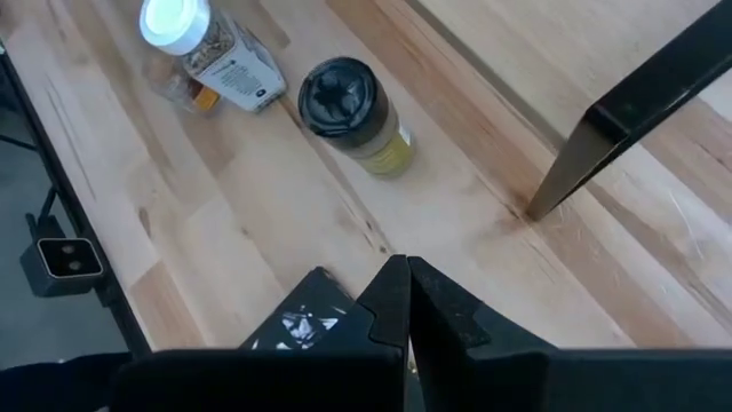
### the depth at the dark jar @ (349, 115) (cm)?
18.5 centimetres

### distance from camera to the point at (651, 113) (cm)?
8.2 centimetres

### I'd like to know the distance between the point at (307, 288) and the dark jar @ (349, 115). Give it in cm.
14.7 centimetres

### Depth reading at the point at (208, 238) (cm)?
32.9 centimetres

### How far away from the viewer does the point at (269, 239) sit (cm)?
31.1 centimetres

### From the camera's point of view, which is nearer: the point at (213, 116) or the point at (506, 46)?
The point at (506, 46)

